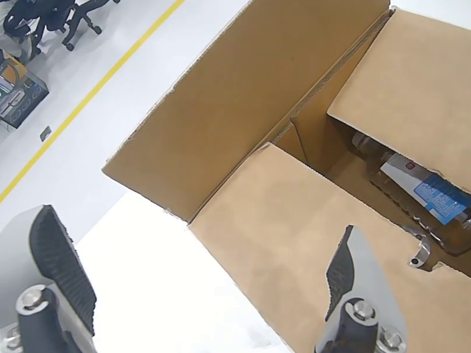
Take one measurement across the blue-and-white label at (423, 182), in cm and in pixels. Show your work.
Physical span ≈ 9.2 cm
Edge pixels: (391, 157), (461, 213)
Apparent span = √((461 − 391)² + (213 − 157)²) = 90 px
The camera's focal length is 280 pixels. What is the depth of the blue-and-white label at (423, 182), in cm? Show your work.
Distance = focal length × physical span ÷ apparent span = 280 × 9.2 ÷ 90 = 28.6 cm
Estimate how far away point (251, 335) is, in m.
0.379
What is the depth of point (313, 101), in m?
0.284
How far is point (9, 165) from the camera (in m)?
2.224
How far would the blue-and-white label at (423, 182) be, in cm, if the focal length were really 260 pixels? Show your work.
Distance = focal length × physical span ÷ apparent span = 260 × 9.2 ÷ 90 = 26.6 cm
